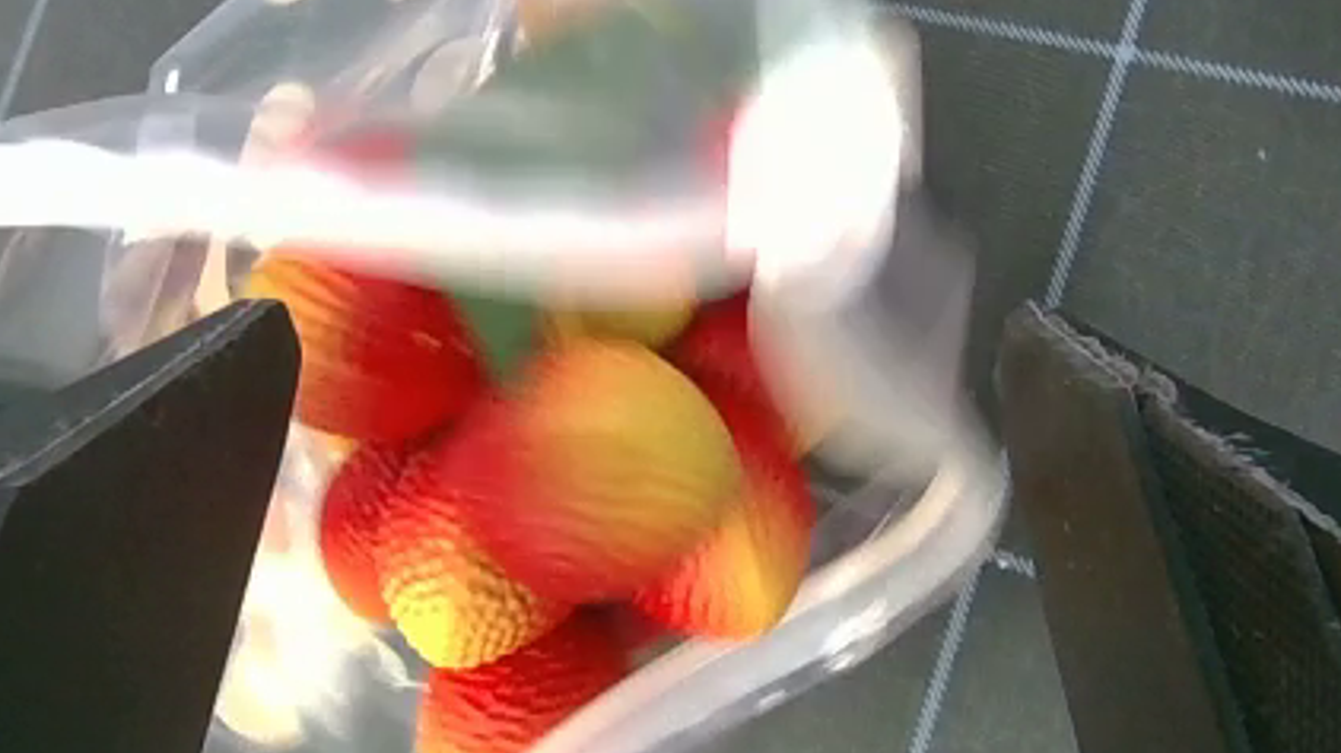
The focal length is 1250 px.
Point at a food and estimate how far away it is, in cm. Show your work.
Position in the image: (392, 363)
Endpoints: (332, 434), (382, 277)
Apparent size = √((382 - 332)² + (434 - 277)²) = 165 px
Physical size ≈ 2.6 cm
Distance from the camera = focal length · physical size / apparent size = 1250 · 2.6 / 165 = 19.7 cm
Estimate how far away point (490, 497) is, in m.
0.186
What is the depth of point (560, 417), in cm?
18.8
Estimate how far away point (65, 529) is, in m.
0.094
